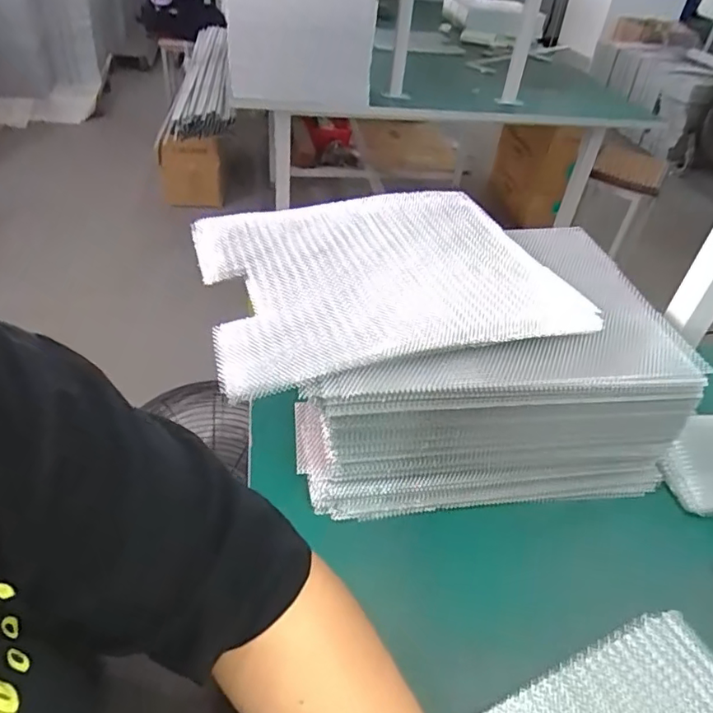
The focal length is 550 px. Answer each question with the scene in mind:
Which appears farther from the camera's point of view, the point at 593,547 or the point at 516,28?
the point at 516,28

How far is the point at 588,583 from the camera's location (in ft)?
1.811

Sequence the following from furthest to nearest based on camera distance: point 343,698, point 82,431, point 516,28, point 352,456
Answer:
point 516,28
point 352,456
point 343,698
point 82,431

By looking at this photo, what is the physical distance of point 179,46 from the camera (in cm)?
228.6

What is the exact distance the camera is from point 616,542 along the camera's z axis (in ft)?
1.812

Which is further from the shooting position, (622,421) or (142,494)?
(622,421)

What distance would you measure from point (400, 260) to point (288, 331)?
0.146 metres

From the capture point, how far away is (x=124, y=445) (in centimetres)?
26.2

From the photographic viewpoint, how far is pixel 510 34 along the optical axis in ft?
6.135

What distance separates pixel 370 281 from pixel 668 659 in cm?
38.2

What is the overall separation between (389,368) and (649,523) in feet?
1.076

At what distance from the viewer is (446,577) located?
1.965 ft

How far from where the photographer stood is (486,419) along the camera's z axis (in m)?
0.457

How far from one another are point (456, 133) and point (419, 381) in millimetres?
2464

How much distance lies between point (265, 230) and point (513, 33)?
177.6 centimetres

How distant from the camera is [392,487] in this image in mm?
497

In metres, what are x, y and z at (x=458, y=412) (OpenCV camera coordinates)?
(0.082, 0.045, 0.446)

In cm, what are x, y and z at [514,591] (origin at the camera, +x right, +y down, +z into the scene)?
(16.4, 24.4, 57.3)

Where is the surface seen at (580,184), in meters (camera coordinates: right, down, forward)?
(0.747, -0.574, 1.844)

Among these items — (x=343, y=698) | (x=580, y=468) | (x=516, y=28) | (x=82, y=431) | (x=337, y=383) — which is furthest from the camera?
(x=516, y=28)

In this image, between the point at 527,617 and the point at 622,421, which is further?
the point at 527,617

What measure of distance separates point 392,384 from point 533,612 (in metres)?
0.311

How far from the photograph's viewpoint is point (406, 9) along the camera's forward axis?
65.00 inches
